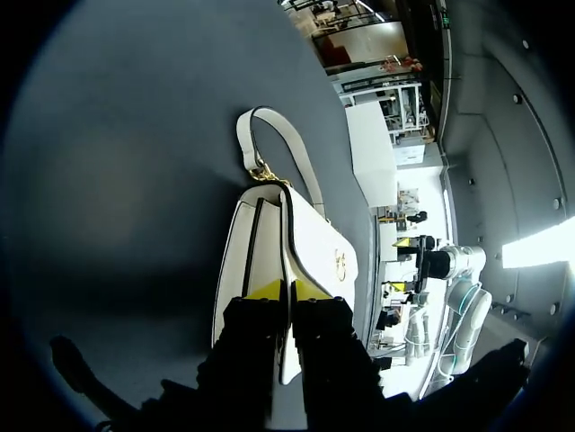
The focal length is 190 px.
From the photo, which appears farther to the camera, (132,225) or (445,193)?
(445,193)

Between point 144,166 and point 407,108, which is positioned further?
point 407,108

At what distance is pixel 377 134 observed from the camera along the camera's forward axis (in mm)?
580

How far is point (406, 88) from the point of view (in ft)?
7.47

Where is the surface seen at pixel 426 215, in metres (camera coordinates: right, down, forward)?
(3.469, 0.024, 3.824)

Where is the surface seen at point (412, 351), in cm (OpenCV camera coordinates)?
(106.2, 115.5, 102.0)

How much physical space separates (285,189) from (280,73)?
236 mm

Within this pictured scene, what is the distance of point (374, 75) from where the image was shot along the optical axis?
220.5 centimetres

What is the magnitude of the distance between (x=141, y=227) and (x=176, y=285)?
43mm

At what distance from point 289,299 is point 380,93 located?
11.478ft

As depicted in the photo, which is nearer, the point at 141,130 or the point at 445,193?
the point at 141,130

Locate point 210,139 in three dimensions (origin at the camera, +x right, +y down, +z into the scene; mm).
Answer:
(-60, -59, 133)

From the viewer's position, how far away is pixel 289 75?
26.8cm

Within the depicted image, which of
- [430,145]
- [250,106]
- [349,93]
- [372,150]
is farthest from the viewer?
[430,145]

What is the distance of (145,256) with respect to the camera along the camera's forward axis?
0.281 feet

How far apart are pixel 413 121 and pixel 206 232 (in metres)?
4.33

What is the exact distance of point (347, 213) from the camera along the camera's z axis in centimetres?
47.5

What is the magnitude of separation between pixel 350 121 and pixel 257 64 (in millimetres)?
568

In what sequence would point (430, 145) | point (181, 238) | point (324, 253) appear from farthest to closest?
point (430, 145) > point (324, 253) > point (181, 238)

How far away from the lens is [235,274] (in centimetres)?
13.2

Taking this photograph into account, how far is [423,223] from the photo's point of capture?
4.11 m

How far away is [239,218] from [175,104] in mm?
101

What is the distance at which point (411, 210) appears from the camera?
4419 mm
